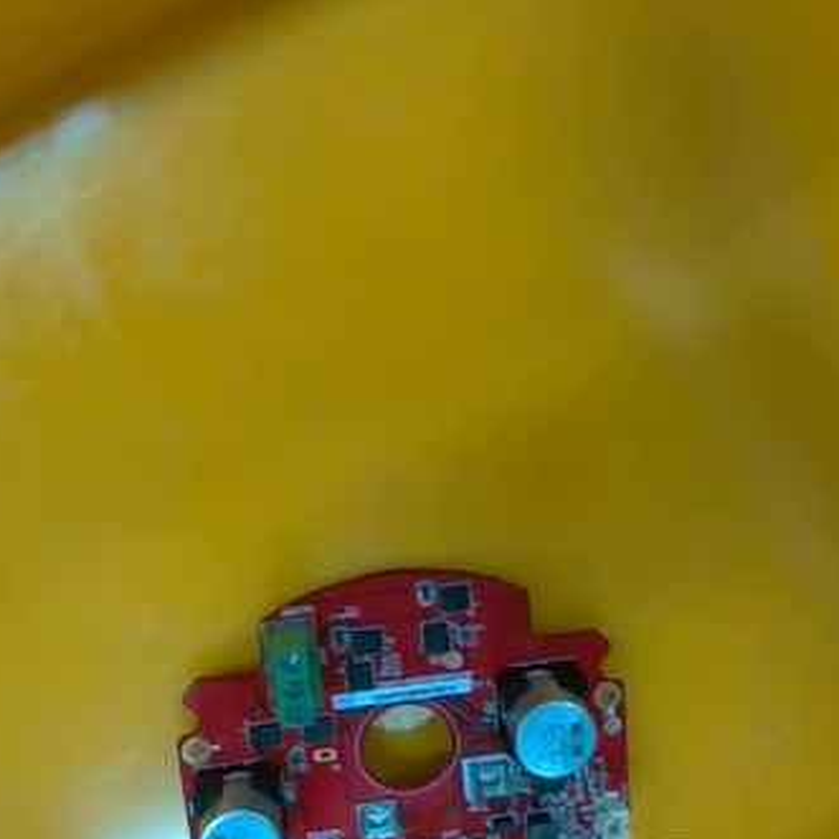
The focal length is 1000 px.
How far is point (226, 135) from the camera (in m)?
0.166
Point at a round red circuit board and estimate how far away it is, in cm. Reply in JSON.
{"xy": [409, 809], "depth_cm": 20.5}
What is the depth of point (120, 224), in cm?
16.9
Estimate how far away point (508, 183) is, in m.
0.174
